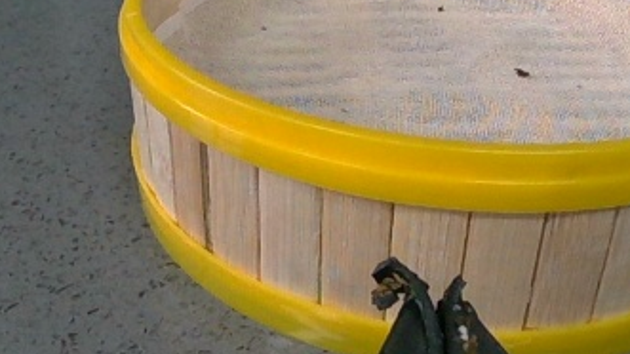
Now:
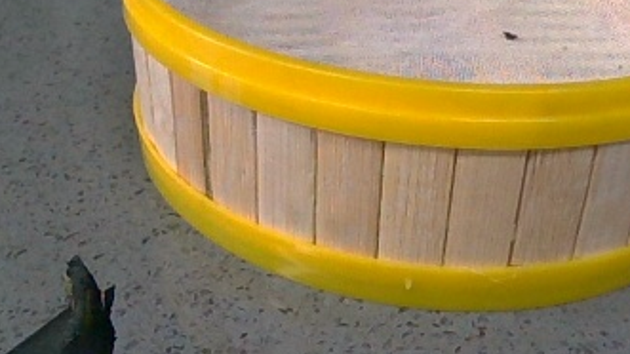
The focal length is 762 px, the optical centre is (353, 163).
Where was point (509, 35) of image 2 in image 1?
[521, 72]
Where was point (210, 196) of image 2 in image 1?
[210, 250]
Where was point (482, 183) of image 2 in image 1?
[497, 246]
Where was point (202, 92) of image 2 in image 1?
[202, 144]
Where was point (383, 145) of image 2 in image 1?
[393, 207]
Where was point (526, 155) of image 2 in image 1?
[544, 217]
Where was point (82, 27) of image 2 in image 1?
[81, 56]
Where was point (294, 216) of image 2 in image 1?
[297, 275]
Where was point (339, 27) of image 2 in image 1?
[345, 62]
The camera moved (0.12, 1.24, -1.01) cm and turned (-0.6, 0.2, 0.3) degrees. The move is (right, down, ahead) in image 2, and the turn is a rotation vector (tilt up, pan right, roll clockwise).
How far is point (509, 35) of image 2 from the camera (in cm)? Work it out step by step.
Match in image 1: (521, 72)
Lens distortion: small
With the camera's turn undone = (521, 72) rotated by (0.6, -0.2, -0.3) degrees = (518, 63)
Shift in y = 63 - 35 = 28 px
Pixels from centre = 63 - 163 = -100 px
Depth = (focal length * move down - pixels from centre * move ahead) / shift = (762 * 1.24 - (-100) * (-1.01)) / 28 = (944.88 - 101) / 28 = 843.88 / 28 = 30.1 cm
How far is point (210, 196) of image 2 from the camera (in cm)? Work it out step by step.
Match in image 1: (210, 250)
Lens distortion: small
With the camera's turn undone = (210, 250) rotated by (0.6, -0.2, -0.3) degrees = (208, 243)
Shift in y = 243 - 196 = 47 px
Pixels from centre = 243 - 163 = 80 px
Depth = (focal length * move down - pixels from centre * move ahead) / shift = (762 * 1.24 - 80 * (-1.01)) / 47 = (944.88 - (-80.8)) / 47 = 1025.68 / 47 = 21.8 cm
